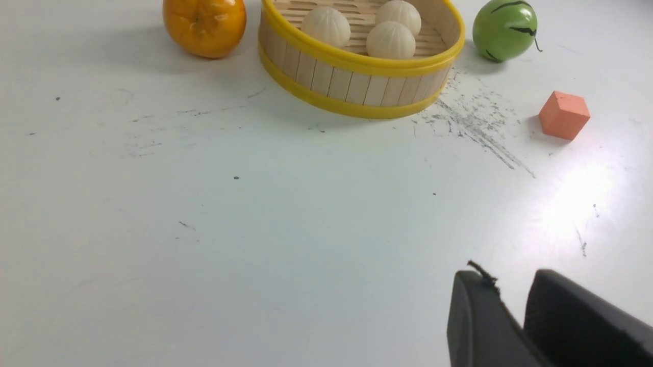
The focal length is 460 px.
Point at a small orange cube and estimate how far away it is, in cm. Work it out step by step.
Position in the image: (565, 112)
Endpoints: (559, 137), (569, 94)
Apparent size = √((569 - 559)² + (137 - 94)²) = 44 px
True size ≈ 4.8 cm
Distance from the camera = focal length · true size / apparent size = 460 · 4.8 / 44 = 50.2 cm
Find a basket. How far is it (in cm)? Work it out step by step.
Position in the image: (359, 85)
Endpoints: (260, 59), (454, 59)
Apparent size = 454 - 260 = 194 px
True size ≈ 20.1 cm
Distance from the camera = focal length · true size / apparent size = 460 · 20.1 / 194 = 47.7 cm
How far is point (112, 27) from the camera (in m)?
0.49
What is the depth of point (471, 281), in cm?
10.6
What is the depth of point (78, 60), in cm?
44.9
